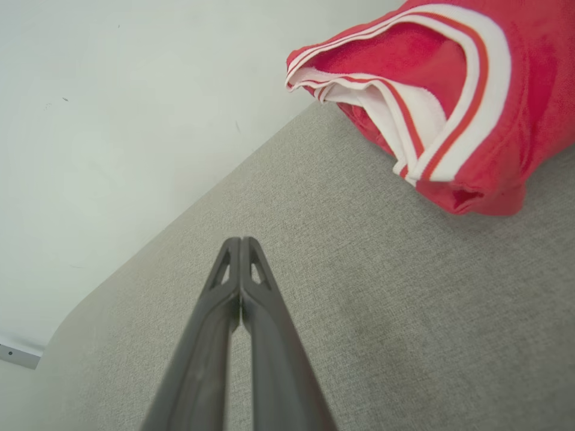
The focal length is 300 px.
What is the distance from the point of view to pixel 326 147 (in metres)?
0.28

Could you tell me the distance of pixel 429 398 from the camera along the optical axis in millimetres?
132

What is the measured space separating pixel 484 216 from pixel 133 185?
595mm

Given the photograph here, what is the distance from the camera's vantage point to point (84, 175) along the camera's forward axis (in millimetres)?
548

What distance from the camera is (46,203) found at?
0.57 metres

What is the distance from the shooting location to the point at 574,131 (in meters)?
0.12

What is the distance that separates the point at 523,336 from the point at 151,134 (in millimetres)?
561

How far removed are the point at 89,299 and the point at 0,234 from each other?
0.37m

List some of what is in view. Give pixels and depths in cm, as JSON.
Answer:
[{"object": "garment", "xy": [472, 90], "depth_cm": 12.9}]

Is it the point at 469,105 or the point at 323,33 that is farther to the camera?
the point at 323,33

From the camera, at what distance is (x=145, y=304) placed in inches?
12.64

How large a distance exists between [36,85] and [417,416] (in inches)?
25.29

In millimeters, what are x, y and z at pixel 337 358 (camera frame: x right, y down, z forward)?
(27, 77, 163)

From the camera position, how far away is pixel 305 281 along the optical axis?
7.95 inches

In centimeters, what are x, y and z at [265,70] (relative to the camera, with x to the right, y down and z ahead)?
(-3.6, -24.1, 48.9)

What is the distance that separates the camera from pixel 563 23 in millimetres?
122

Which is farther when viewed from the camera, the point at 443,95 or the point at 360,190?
the point at 360,190
